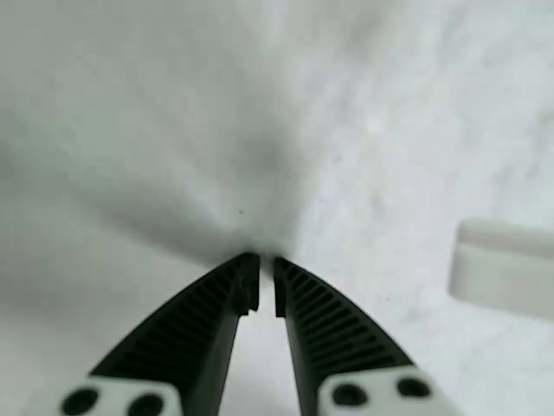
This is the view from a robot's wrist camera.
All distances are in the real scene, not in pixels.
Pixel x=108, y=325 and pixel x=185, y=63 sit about 93 millimeters from each other.
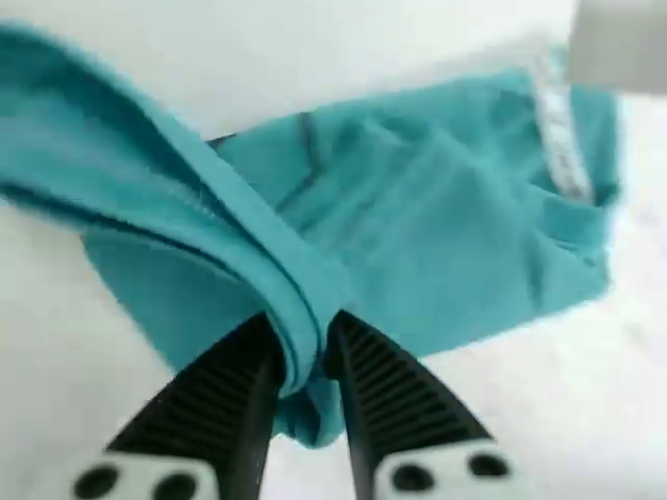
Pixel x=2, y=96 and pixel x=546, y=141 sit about 204 millimeters from each other.
